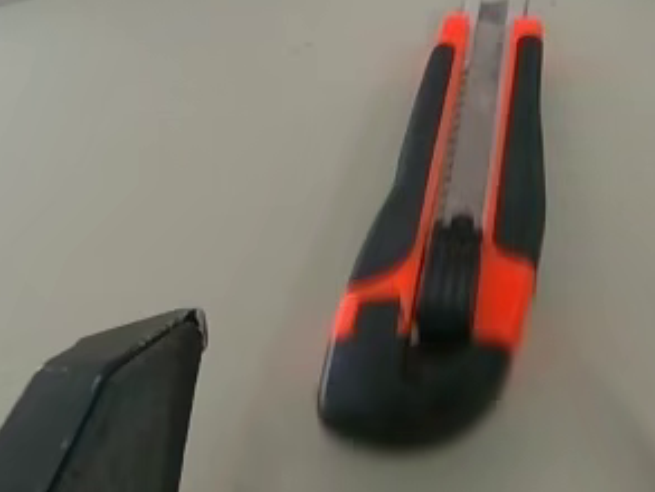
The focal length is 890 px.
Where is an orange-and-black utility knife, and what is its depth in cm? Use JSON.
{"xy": [432, 314], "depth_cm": 14.3}
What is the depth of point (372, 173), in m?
0.17
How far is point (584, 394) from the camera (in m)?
0.14
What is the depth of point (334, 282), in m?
0.16
